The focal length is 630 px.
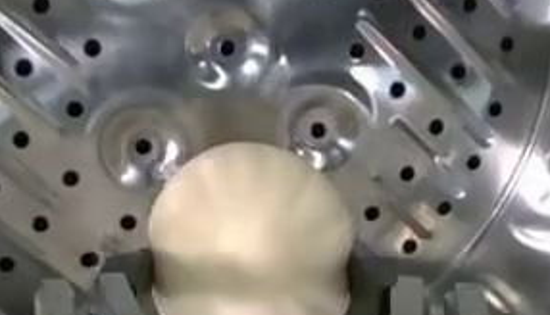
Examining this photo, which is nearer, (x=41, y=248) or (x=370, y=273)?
(x=370, y=273)

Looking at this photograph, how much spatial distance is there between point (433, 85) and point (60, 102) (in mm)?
150

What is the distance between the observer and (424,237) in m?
0.280

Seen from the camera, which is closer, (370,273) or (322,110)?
(370,273)

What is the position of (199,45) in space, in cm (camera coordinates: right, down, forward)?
(-3.0, -4.3, 23.9)

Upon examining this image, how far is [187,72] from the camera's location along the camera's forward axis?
241 mm

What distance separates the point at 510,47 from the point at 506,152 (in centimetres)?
4.4

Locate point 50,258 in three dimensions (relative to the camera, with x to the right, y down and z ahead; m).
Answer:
(-0.091, 0.041, 0.250)

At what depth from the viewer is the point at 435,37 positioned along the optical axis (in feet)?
0.849

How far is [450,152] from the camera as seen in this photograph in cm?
27.3

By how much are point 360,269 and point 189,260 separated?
6.0 centimetres

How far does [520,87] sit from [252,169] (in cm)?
12.1

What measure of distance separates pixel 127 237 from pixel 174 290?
0.043m

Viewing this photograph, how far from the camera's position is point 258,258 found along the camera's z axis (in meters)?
0.220

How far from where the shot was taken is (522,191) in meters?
0.274

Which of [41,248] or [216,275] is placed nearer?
[216,275]

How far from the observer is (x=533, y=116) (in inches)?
10.74

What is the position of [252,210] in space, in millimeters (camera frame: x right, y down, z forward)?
(-8, 18, 225)

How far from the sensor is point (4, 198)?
241 millimetres

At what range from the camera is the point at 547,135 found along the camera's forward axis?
27.0 cm
